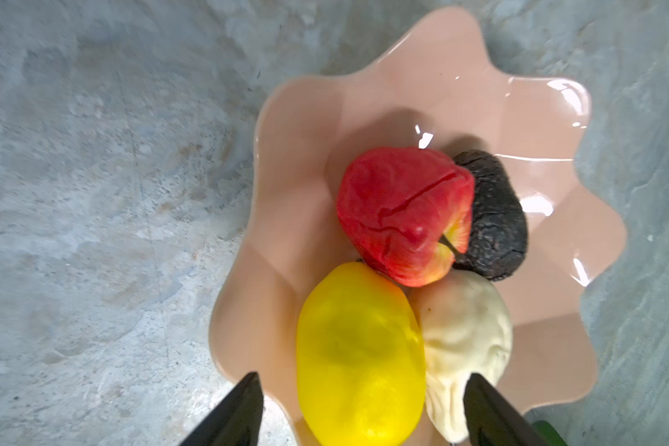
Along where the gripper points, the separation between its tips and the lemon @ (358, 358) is 2.0 cm.
